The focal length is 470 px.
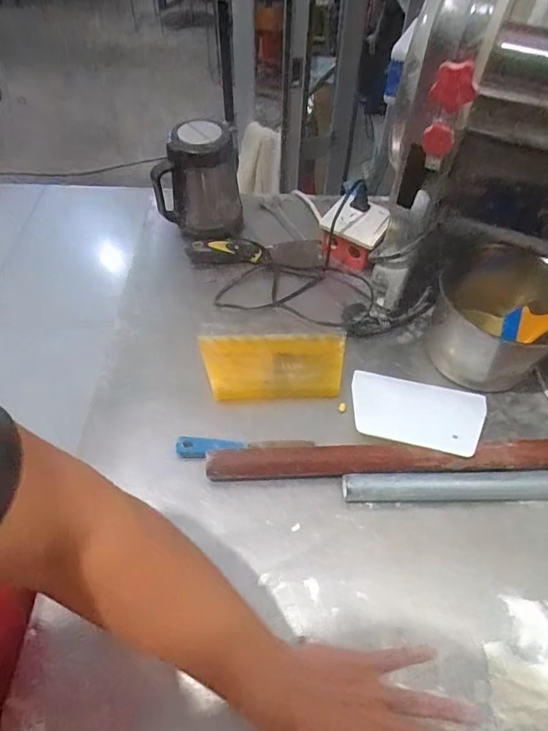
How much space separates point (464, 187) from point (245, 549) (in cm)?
47.5

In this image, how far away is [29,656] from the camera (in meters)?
0.403

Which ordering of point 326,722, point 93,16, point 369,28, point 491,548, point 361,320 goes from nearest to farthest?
point 326,722, point 491,548, point 361,320, point 369,28, point 93,16

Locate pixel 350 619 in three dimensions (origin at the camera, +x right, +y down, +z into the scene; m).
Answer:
(0.068, 0.228, 0.419)

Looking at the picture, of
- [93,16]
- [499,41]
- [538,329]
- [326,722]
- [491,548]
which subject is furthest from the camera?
[93,16]

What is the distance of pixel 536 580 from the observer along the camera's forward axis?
0.436 m

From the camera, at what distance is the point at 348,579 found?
43.9cm

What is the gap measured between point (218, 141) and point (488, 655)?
64.5 cm

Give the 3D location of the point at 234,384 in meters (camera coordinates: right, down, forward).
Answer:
(-0.047, 0.022, 0.553)

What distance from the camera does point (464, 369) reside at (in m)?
0.549

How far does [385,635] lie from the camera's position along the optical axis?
412 millimetres

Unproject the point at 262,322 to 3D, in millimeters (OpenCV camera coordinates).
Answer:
(-15, -57, 614)

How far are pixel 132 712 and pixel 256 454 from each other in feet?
0.775

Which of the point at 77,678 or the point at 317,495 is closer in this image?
the point at 77,678

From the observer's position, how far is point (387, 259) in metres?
0.573

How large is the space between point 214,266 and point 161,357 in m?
0.164

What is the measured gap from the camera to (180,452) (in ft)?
1.645

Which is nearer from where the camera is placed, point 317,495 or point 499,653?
point 499,653

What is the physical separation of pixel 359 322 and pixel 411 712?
0.397 m

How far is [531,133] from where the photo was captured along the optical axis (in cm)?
44.2

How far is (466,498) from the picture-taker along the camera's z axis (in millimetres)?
475

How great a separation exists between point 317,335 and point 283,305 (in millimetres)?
70
